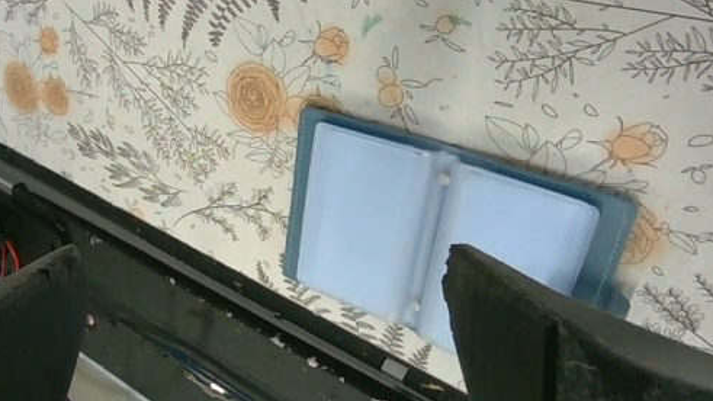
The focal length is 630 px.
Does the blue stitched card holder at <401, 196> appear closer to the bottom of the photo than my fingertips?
No.

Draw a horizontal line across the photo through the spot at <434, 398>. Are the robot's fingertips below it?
No.

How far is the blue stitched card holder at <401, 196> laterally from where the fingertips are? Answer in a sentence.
The side offset from the fingertips to the blue stitched card holder at <401, 196> works out to 6.4 centimetres to the right.

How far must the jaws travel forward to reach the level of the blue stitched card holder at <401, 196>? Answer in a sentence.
Projected onto the approach axis, the distance from the fingertips to the blue stitched card holder at <401, 196> comes to 10.3 centimetres.

